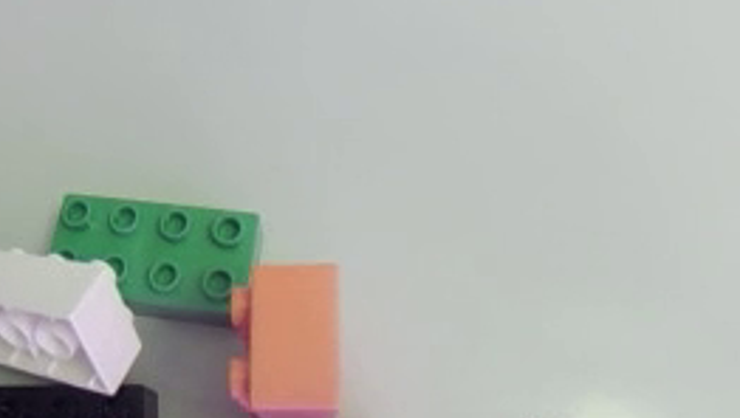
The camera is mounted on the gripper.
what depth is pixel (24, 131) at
~8.4 inches
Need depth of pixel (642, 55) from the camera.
~9.9 inches
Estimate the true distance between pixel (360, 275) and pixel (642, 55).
~6.1 inches
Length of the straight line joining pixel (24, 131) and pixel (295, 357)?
~6.0 inches
